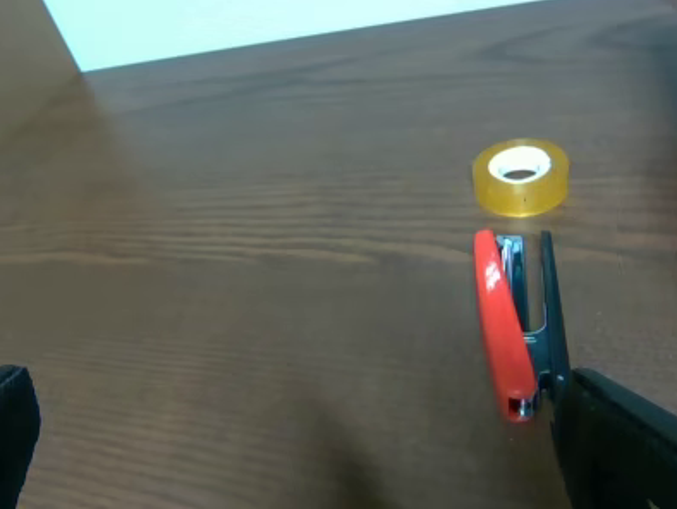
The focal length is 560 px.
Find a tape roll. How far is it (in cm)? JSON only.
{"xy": [521, 167], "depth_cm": 34.3}
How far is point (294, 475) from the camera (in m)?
0.25
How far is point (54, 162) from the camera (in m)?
0.56
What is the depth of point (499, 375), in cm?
23.7
